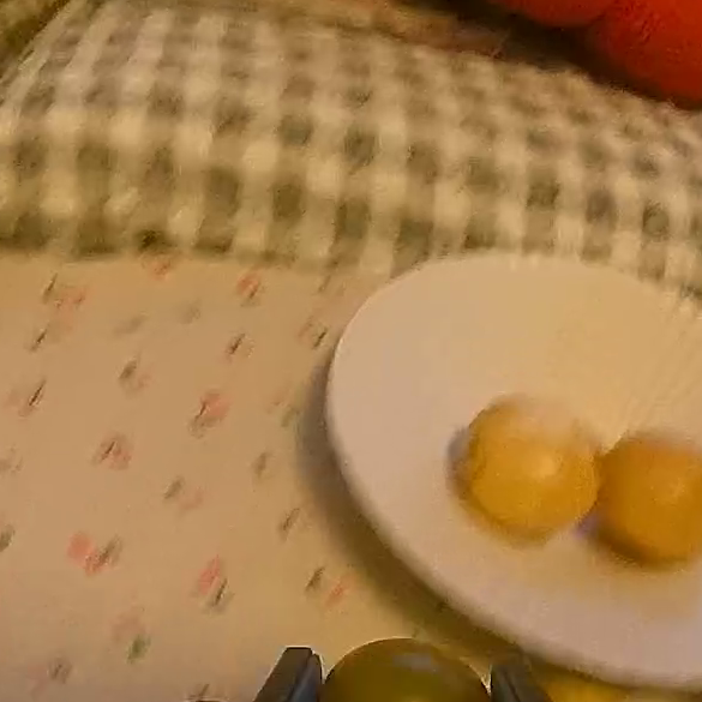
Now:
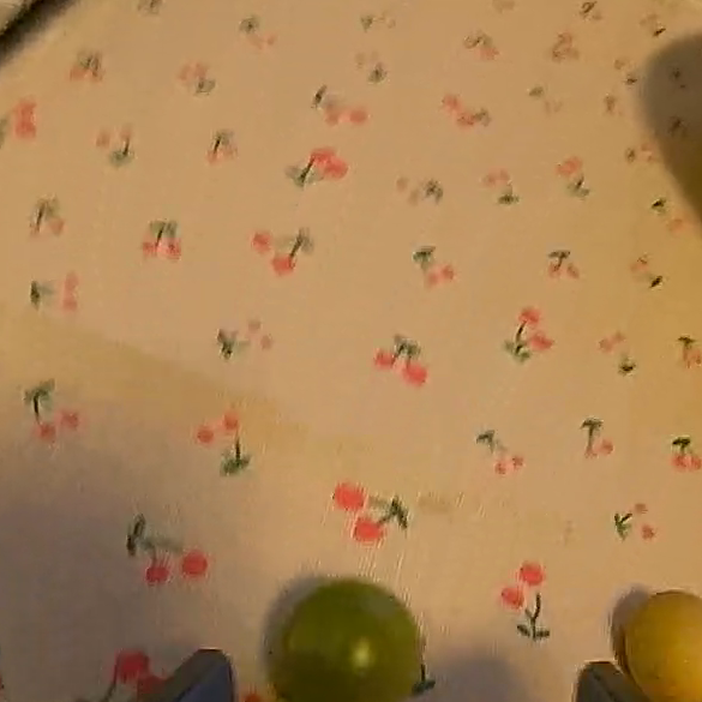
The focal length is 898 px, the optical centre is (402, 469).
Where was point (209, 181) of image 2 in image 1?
out of view
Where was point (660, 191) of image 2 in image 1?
[318, 559]
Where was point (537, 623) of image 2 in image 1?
out of view
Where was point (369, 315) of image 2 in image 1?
out of view
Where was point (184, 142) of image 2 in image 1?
out of view
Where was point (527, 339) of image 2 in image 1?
out of view
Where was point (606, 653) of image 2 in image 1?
out of view
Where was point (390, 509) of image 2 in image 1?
out of view
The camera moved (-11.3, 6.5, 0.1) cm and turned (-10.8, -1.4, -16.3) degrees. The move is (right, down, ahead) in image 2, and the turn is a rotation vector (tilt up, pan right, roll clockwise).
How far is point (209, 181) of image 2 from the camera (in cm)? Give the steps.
In image 1: out of view, so can't triangulate
Depth: about 22.8 cm
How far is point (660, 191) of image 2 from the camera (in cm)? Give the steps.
In image 1: (318, 559)
Lens distortion: too large to triangulate
Depth: about 30.1 cm
